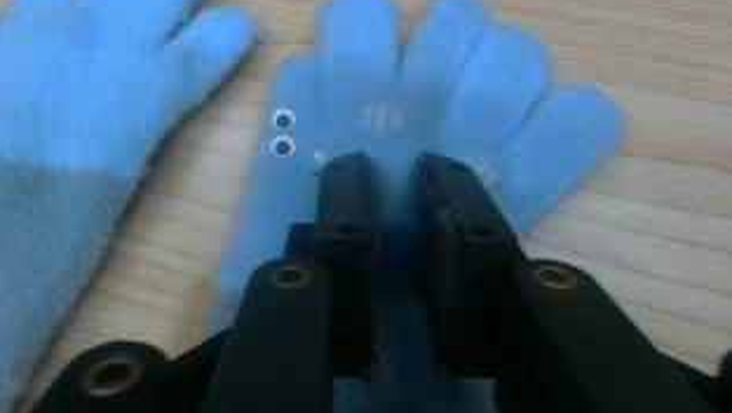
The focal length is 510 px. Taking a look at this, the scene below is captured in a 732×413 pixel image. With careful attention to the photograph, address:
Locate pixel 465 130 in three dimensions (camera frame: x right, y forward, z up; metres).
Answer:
(0.021, 0.108, 0.016)

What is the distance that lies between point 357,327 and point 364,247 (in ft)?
0.040

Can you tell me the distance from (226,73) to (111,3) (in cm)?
3.7

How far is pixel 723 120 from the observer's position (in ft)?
0.417

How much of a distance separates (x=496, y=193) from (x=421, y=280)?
0.078ft

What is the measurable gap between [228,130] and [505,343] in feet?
0.277

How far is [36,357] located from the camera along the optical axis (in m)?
0.101

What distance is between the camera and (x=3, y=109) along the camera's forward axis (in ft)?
0.369

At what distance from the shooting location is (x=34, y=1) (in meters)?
0.131

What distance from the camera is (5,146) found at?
108 mm

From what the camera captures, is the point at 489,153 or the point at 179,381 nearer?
the point at 179,381

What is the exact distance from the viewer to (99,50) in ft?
0.403

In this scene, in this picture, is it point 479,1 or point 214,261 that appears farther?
point 479,1

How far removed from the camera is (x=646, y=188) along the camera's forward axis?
0.121 meters

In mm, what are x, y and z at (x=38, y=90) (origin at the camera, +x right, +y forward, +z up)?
(-78, 116, 28)

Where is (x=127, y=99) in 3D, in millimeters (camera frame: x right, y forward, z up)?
(-57, 117, 25)

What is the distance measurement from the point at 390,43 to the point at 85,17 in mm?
81

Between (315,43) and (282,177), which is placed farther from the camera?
(315,43)

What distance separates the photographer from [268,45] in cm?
13.5

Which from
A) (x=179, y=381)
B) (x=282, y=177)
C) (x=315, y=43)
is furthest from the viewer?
(x=315, y=43)

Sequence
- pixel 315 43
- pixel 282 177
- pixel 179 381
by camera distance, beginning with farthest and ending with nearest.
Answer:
pixel 315 43 > pixel 282 177 > pixel 179 381

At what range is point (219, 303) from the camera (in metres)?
0.104

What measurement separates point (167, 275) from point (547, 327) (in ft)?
0.273
